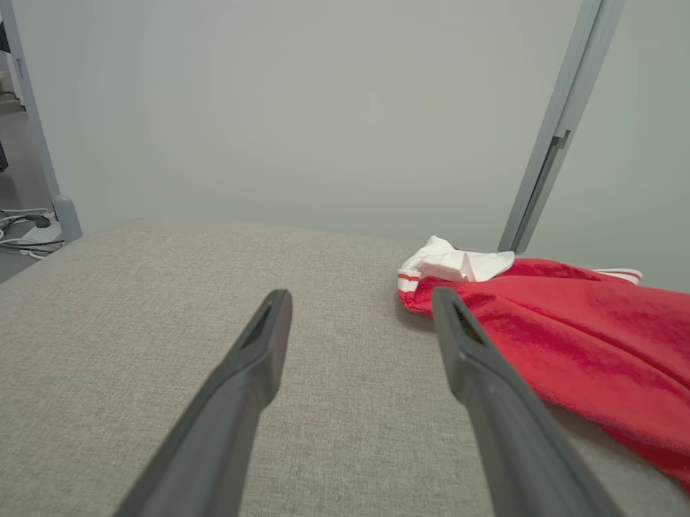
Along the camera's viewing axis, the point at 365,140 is 0.675 metres out.
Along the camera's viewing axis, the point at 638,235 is 0.702 metres out.
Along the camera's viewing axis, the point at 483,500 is 0.169 metres out.
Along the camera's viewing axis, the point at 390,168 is 0.694 metres out.
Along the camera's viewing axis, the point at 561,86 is 0.599 metres out.
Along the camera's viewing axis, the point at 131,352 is 0.246 metres out.
